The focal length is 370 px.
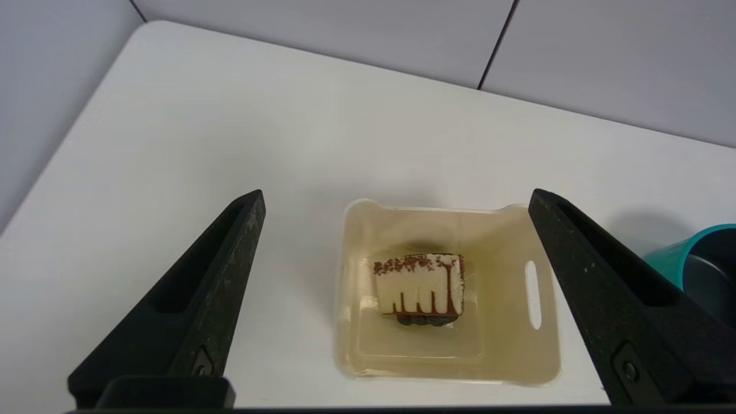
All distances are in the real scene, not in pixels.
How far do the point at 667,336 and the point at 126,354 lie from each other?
0.10 metres

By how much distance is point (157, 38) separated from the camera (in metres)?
0.43

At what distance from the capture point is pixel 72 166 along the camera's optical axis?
367 millimetres

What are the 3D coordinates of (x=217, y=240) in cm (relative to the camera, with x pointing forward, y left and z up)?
(9.7, 4.0, -0.8)

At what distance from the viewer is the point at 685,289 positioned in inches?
12.41

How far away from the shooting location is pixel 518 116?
0.39 m

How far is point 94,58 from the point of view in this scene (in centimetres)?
40.1

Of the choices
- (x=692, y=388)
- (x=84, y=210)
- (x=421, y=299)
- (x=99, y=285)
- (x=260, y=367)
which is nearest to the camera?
(x=692, y=388)

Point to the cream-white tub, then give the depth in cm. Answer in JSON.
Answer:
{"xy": [517, 351], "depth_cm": 26.7}

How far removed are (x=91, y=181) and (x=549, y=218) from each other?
41.2 centimetres

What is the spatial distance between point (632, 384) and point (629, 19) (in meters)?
0.32

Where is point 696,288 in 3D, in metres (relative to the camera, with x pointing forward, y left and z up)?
(0.316, -0.284, -0.068)

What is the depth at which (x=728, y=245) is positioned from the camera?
0.973 ft

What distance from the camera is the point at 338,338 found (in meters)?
0.31

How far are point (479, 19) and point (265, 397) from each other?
1.204ft

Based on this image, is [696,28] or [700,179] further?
[700,179]

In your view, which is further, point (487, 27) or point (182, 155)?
point (182, 155)

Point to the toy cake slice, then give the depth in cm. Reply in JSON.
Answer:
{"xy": [420, 284], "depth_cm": 27.5}

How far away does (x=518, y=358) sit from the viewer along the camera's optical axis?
265 mm
